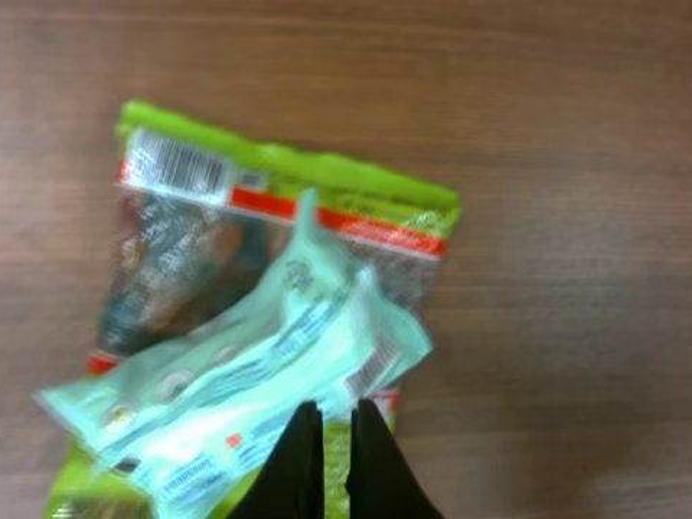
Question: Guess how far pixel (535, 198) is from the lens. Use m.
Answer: I'd say 0.226 meters.

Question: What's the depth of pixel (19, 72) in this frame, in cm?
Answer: Close to 17.6 centimeters.

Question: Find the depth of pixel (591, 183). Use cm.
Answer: Approximately 23.1 centimeters.

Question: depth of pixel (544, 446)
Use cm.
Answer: 24.3 centimeters or so.

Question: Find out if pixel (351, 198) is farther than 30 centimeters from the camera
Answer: no

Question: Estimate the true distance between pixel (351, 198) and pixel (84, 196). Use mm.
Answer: It's about 109 millimeters.

